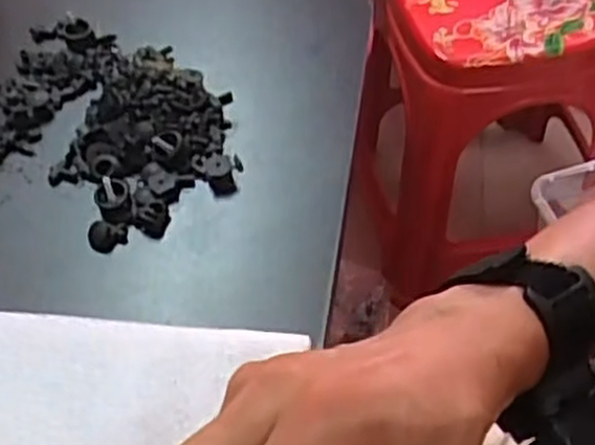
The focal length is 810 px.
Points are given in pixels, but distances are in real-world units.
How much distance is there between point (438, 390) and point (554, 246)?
4.88 inches

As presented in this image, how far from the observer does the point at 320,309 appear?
361mm

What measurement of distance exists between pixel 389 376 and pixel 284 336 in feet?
0.340

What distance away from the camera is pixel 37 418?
33.0 centimetres

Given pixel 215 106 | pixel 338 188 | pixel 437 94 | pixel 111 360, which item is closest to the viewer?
pixel 111 360

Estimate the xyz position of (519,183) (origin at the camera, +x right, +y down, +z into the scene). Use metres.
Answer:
(0.417, -0.072, 1.515)

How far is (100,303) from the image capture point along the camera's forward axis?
1.224 ft

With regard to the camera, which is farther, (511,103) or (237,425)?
(511,103)

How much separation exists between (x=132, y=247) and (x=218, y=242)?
0.137ft

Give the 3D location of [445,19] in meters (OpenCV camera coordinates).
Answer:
(0.181, -0.243, 1.006)

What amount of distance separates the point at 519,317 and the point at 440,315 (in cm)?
3.0

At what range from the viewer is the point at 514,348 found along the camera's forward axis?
0.950 feet

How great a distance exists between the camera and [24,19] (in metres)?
0.509

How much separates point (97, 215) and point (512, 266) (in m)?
0.204

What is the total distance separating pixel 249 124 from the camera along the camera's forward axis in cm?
44.2

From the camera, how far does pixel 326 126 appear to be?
0.431 m

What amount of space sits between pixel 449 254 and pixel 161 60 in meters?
0.733

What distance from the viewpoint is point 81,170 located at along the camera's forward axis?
0.427 meters

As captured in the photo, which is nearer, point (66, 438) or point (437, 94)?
point (66, 438)

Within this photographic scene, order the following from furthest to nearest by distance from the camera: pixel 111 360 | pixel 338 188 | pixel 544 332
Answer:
pixel 338 188
pixel 111 360
pixel 544 332

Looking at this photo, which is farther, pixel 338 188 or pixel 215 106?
pixel 215 106

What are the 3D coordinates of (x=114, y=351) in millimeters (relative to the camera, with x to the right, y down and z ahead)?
(-78, 55, 347)

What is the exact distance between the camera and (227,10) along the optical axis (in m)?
0.503
